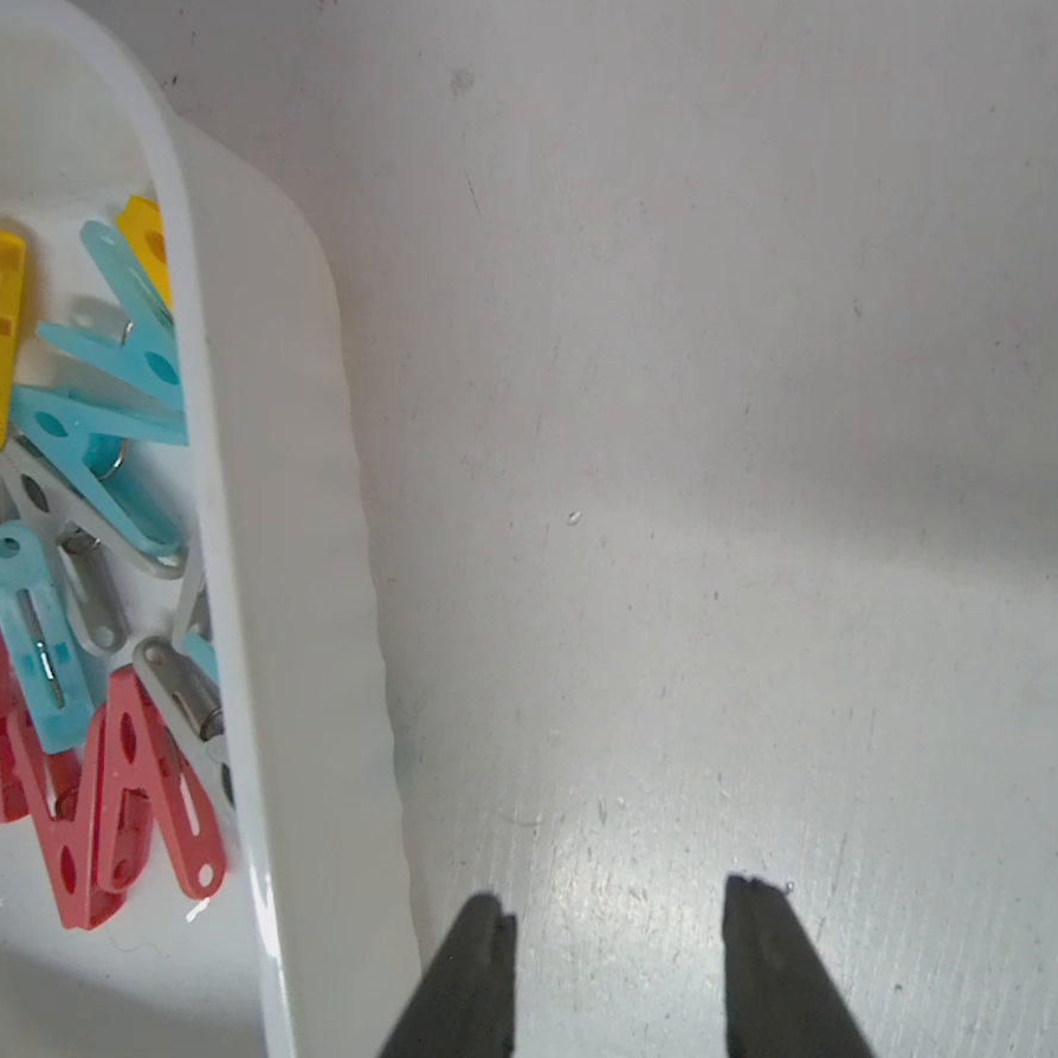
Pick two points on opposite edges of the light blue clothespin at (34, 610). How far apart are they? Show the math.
Physical size ~ 5.3 cm
Opposite edges: (4, 525), (81, 743)
Size in the image = sqrt((81 - 4)**2 + (743 - 525)**2) = 231 px
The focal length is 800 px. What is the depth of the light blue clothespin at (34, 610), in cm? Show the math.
Depth = focal length * physical size / size in the image = 800 * 5.3 / 231 = 18.4 cm
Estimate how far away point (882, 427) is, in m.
0.161
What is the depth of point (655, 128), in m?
0.169
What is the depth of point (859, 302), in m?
0.161
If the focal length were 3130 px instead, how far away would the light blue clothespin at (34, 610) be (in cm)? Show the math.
Depth = focal length * physical size / size in the image = 3130 * 5.3 / 231 = 71.8 cm
